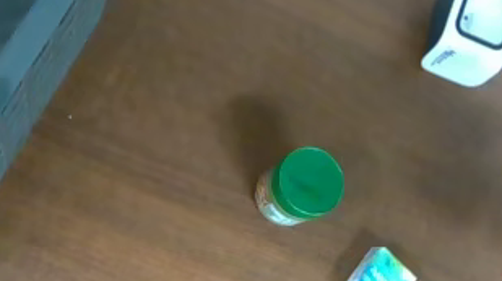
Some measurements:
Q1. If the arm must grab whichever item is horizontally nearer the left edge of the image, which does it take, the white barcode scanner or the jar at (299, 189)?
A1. The jar.

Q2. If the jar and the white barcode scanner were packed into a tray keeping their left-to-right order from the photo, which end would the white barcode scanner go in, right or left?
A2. Right.

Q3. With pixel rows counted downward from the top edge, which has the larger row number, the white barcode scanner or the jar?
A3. The jar.

